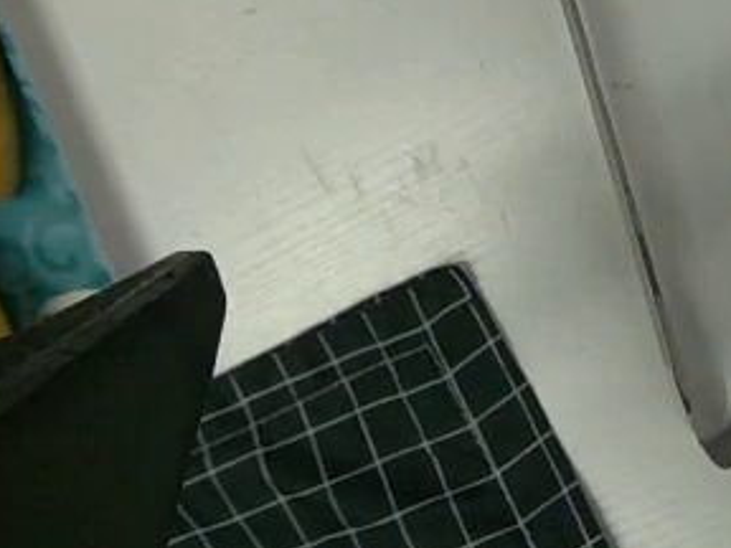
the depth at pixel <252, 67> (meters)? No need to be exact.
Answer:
Approximately 0.32 meters.
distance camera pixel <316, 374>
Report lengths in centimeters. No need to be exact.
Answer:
Approximately 33 centimeters.
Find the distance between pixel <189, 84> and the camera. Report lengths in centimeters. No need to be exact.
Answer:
Approximately 33 centimeters.
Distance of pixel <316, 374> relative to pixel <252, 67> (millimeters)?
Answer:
Approximately 99 millimeters.
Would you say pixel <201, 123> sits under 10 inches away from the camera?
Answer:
No.
